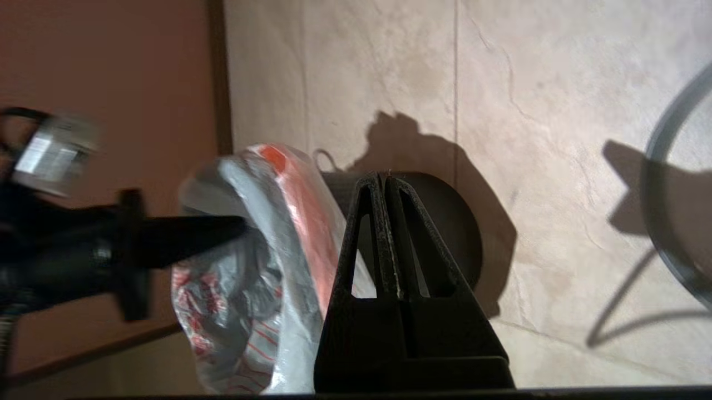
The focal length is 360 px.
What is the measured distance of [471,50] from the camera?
402 millimetres

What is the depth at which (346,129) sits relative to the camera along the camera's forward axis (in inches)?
22.32

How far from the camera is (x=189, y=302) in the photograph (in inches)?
15.17

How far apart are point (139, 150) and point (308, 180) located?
66.6 centimetres

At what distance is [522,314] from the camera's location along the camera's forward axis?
0.398 meters

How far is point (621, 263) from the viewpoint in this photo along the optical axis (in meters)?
0.326

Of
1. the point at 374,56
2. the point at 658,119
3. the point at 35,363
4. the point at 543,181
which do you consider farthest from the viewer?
the point at 35,363

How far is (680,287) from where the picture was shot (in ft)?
0.980

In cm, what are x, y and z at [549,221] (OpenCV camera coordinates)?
(19.6, 2.1, 36.8)

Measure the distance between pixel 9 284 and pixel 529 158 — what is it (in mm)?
450

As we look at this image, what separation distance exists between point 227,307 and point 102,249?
16.2cm

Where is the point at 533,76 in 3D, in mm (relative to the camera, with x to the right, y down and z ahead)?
(175, -125, 360)

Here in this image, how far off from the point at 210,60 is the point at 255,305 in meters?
0.657

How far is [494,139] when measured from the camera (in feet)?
1.307

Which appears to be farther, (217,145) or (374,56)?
(217,145)

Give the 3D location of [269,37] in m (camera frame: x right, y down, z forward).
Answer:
(-0.176, -0.322, 0.703)

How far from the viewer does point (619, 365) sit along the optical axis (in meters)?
0.335

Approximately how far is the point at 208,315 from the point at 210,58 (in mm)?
657

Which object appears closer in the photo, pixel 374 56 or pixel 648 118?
pixel 648 118

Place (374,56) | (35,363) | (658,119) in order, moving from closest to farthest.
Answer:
(658,119)
(374,56)
(35,363)

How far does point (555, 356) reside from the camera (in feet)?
1.233

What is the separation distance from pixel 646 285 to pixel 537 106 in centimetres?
19.1

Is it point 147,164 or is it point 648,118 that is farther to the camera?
point 147,164
